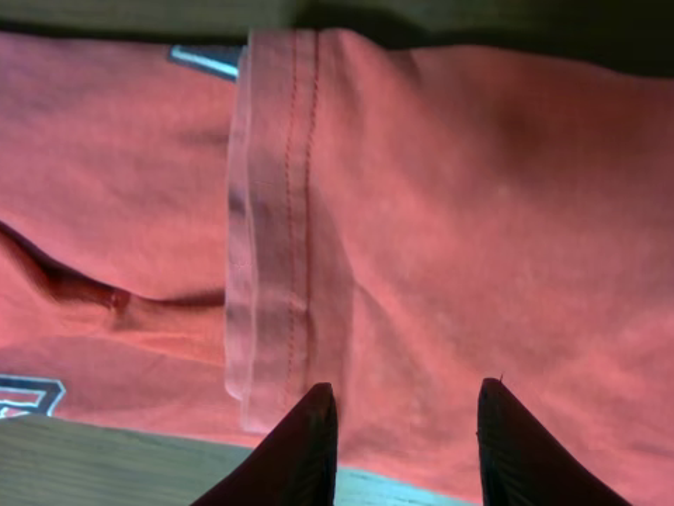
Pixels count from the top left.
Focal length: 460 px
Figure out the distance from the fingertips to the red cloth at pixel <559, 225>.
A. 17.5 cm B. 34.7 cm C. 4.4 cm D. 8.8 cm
D

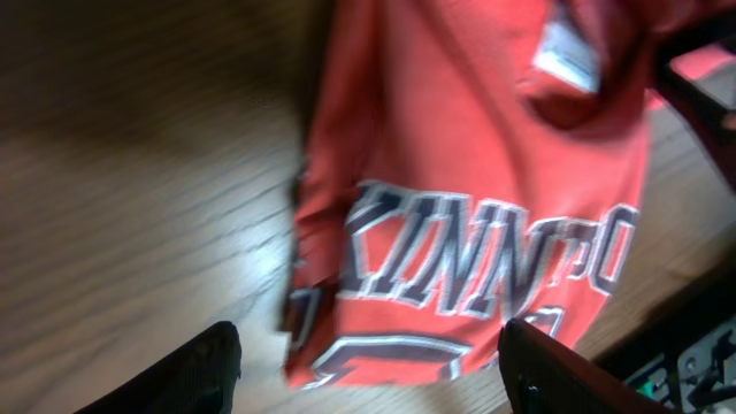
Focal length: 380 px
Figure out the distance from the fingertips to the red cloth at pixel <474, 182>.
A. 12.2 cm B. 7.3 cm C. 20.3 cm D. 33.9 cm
B

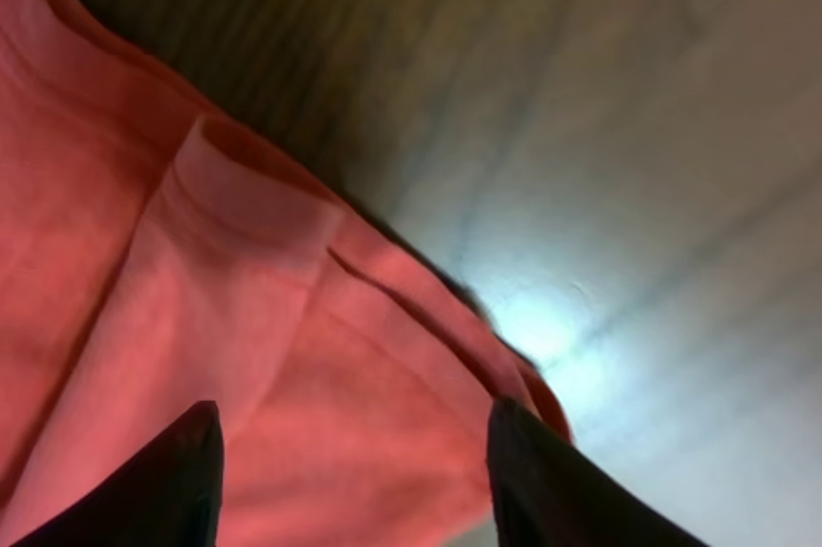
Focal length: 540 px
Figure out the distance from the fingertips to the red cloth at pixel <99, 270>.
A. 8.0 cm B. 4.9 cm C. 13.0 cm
A

